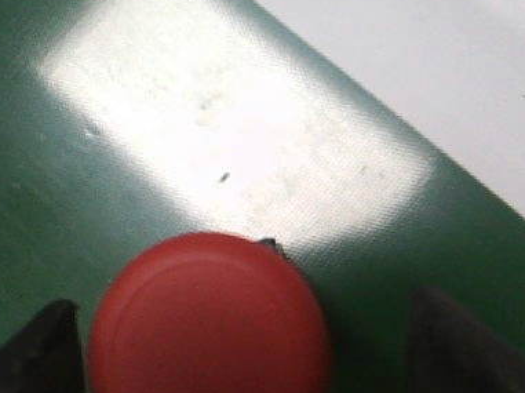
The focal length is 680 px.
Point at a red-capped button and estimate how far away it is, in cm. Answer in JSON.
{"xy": [210, 353], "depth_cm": 10.6}
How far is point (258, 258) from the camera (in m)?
0.110
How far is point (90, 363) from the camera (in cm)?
11.1
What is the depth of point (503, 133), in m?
0.252
